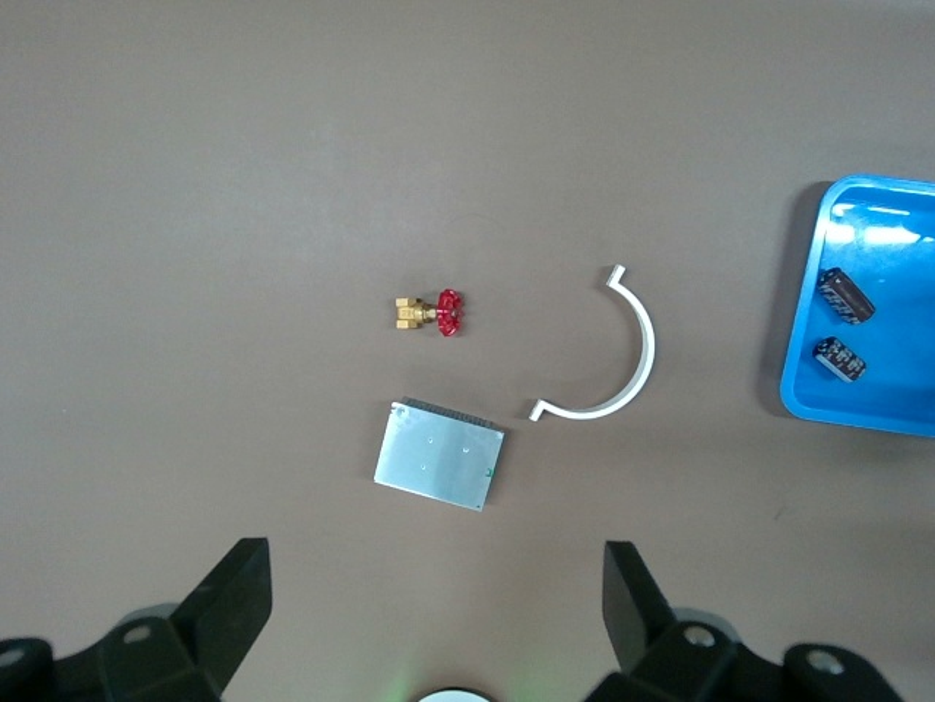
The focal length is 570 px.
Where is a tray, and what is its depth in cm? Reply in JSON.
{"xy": [874, 230], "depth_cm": 61.4}
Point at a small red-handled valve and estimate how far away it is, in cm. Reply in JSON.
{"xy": [414, 313], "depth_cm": 63.4}
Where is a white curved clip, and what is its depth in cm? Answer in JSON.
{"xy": [647, 357], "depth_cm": 63.0}
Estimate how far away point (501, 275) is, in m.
0.645
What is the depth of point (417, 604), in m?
0.709
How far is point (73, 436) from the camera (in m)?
0.701
